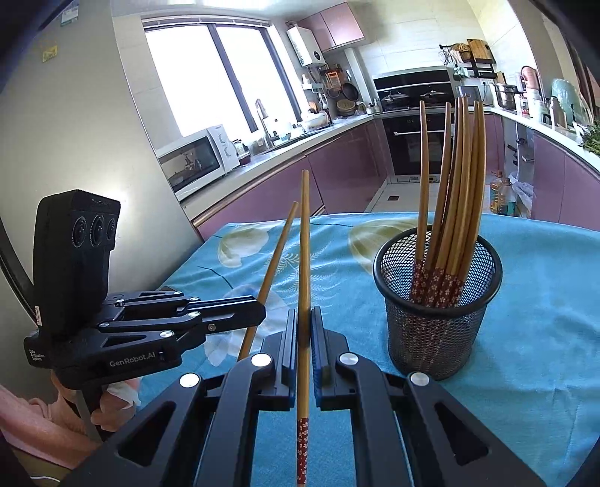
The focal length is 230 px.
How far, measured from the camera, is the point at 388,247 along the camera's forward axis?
0.15 meters

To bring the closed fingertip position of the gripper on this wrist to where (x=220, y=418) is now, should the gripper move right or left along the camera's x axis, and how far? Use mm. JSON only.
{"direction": "left", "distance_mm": 23}

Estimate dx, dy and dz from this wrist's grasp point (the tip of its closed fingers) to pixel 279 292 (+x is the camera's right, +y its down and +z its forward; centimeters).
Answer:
(-2.9, 0.7, 17.3)

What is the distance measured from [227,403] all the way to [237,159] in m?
1.11

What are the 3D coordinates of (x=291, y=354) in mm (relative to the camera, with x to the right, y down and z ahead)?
(-4, 35, 80)

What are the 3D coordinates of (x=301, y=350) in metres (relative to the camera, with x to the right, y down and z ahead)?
(0.000, 0.041, 0.100)

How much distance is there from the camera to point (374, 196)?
193.4 cm

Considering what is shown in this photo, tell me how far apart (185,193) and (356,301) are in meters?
0.82

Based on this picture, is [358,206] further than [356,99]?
No

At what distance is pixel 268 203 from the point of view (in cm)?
90.9

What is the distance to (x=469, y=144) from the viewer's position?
11.3 centimetres

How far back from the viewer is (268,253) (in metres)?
0.39

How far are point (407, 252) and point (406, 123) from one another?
2.21 m

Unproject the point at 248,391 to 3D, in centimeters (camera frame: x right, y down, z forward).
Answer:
(-1.6, 4.0, 6.0)

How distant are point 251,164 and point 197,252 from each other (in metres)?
0.62

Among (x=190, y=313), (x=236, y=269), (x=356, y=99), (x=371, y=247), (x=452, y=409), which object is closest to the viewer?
(x=452, y=409)

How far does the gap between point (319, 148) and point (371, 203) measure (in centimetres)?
87.9

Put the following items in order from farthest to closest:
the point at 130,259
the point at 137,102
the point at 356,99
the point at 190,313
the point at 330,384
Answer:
the point at 356,99, the point at 137,102, the point at 130,259, the point at 190,313, the point at 330,384

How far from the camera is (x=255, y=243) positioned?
17.21 inches

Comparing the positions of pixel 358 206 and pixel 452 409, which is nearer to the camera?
pixel 452 409

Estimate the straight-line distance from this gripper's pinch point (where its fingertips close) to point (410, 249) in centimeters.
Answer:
9.9

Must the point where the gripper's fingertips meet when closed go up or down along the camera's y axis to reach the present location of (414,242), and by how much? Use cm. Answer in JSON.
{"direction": "up", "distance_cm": 5.0}

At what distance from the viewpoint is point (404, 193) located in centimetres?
195.8

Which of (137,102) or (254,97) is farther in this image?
(254,97)

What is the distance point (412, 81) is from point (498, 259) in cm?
260.6

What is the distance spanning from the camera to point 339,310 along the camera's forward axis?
0.24 metres

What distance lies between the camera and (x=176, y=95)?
3.403 feet
